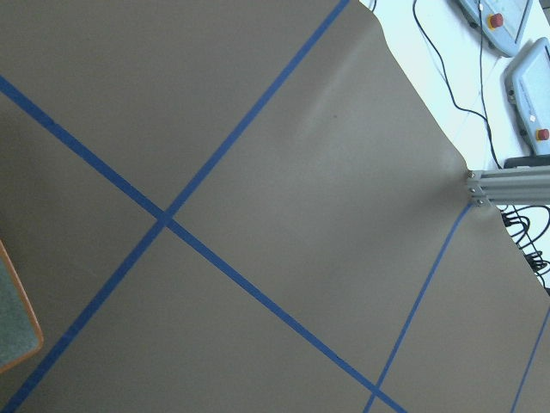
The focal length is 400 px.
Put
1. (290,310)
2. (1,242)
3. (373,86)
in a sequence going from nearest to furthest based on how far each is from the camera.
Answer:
1. (1,242)
2. (290,310)
3. (373,86)

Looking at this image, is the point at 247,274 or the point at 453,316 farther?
the point at 453,316

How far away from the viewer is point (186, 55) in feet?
1.394

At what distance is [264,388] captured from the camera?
486 millimetres

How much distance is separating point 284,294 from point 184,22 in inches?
13.11

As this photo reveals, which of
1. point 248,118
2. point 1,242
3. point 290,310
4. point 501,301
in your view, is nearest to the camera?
point 1,242

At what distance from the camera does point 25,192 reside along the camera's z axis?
34.3cm

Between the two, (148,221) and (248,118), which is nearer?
(148,221)

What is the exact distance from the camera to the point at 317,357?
53.5cm

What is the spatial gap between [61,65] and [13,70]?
3.8 centimetres

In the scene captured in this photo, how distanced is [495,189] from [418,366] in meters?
0.327

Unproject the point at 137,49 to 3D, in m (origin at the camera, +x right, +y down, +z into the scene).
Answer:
(-0.136, -0.157, 0.396)

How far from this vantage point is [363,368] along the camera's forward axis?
585 millimetres

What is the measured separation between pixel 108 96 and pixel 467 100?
658 millimetres

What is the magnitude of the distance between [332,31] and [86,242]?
0.408 m

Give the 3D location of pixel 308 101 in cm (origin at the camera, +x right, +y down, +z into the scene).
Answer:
(4.3, -13.9, 52.0)

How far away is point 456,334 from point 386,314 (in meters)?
0.205

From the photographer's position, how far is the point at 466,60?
0.763 m

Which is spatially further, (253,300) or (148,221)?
(253,300)

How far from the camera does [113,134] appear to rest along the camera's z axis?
38.3 cm

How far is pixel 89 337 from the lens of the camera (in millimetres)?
373

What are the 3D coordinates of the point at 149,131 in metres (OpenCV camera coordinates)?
(-0.126, -0.078, 0.403)

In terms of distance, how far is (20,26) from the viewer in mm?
339
